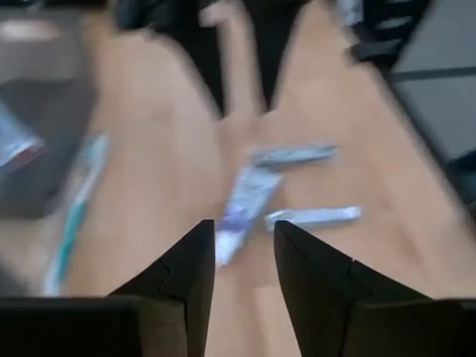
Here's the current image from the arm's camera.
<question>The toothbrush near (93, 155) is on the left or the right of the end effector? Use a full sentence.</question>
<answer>The lateral correction needed for the toothbrush near (93, 155) is to the left.</answer>
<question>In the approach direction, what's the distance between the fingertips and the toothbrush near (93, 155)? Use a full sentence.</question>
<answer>The axial distance from the jaws to the toothbrush near (93, 155) is 197 mm.</answer>
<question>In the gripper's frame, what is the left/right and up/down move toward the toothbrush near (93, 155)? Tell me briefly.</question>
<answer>Shift 128 mm to the left and 25 mm down.</answer>
